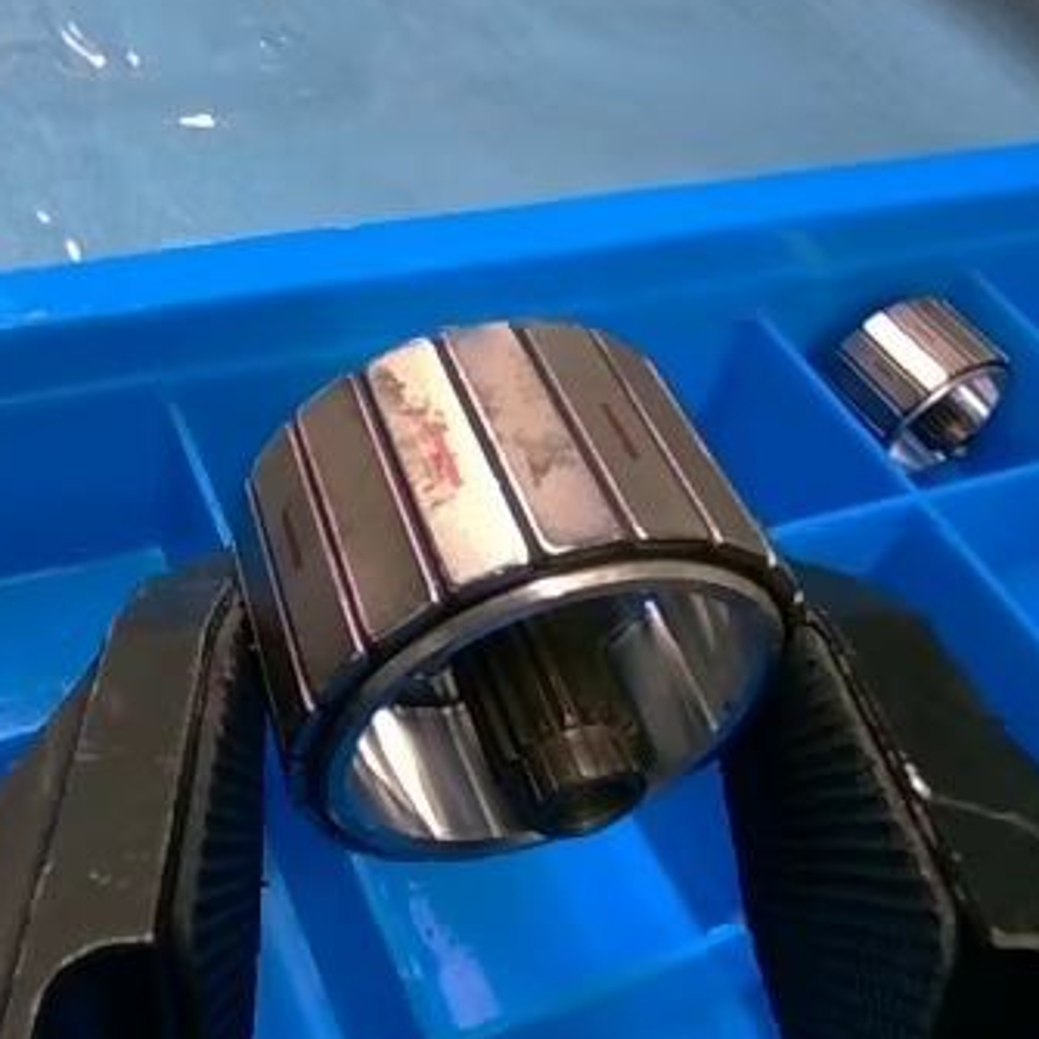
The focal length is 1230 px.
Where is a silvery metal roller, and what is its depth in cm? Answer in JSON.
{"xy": [913, 370], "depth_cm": 22.0}
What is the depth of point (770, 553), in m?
0.077
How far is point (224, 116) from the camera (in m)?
0.307
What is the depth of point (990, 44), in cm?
41.0
